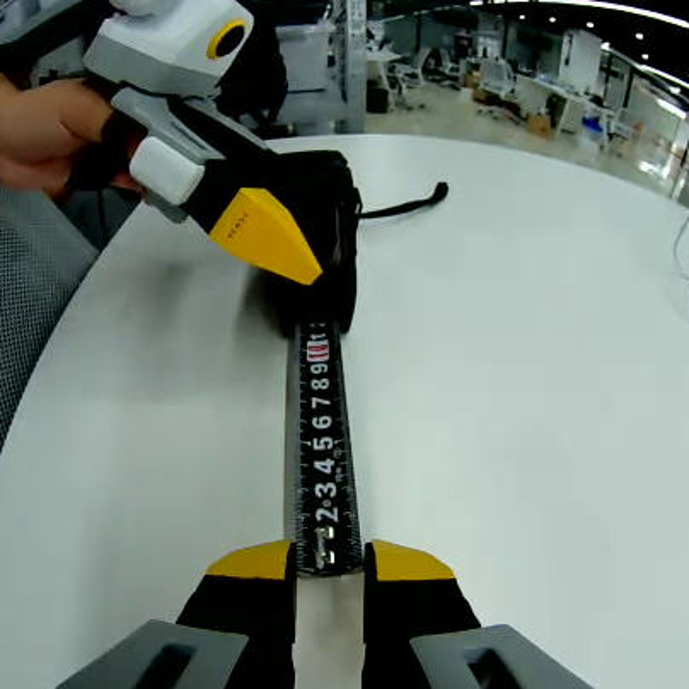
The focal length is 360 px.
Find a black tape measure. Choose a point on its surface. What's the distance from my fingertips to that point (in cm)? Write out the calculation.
Where the fingertips would meet: at (344, 526), depth ≈ 12.5 cm
Black tape measure: at (324, 498), depth ≈ 11.9 cm
Forward = object depth - fingertip depth = 11.9 - 12.5 = -0.6 cm
Right of the fingertips ≈ -0.7 cm
Down from the fingertips ≈ -1.4 cm
Total distance = √(forward² + right² + down²) = √((-0.6)² + (-0.7)² + (-1.4)²) = 1.7 cm
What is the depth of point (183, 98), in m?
0.154
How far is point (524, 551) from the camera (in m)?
0.125
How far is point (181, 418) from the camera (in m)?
0.169
